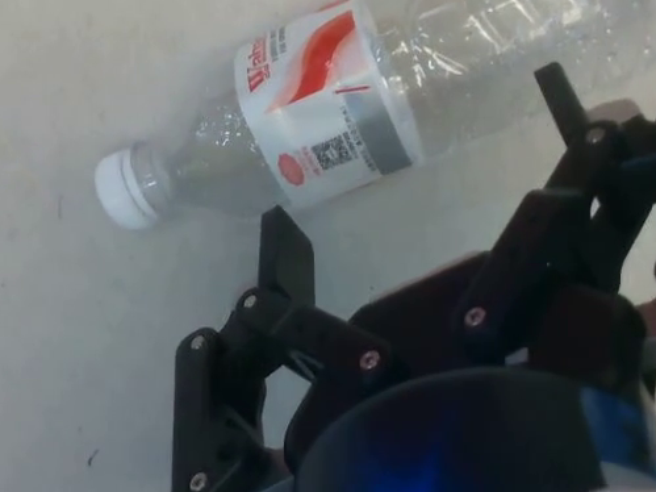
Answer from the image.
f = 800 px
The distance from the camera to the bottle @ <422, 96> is 27 cm.
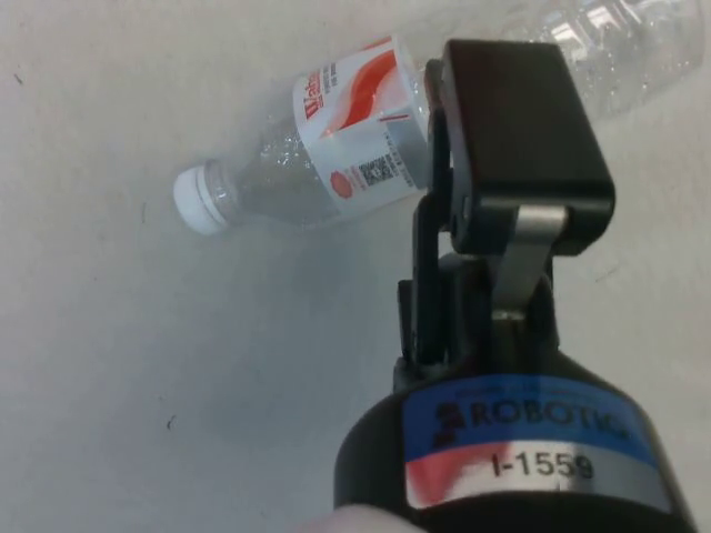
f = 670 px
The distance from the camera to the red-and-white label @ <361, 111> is 26 cm.
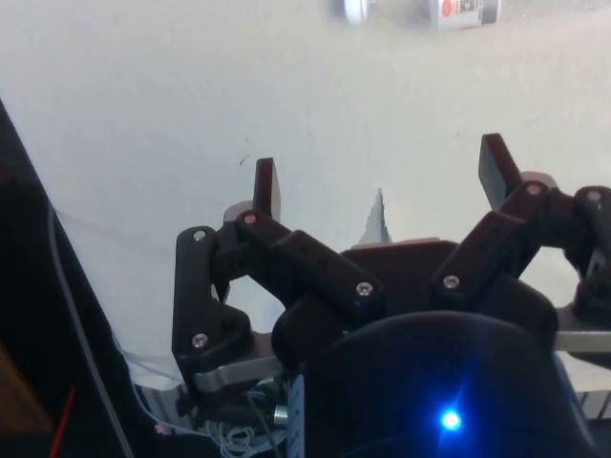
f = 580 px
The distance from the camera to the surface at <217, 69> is 56 cm.
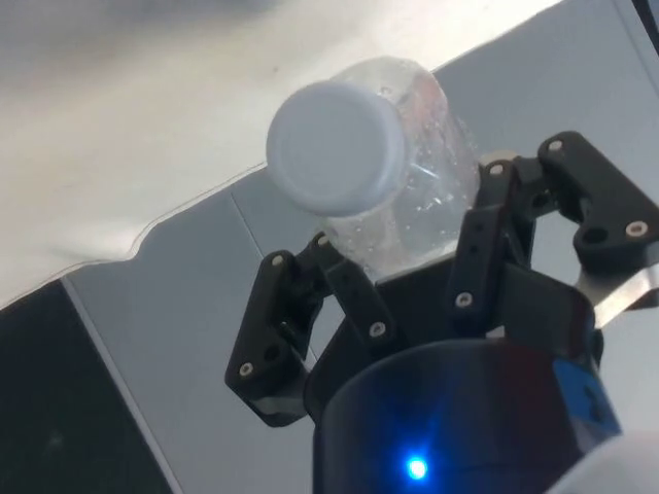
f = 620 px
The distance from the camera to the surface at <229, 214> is 120 cm.
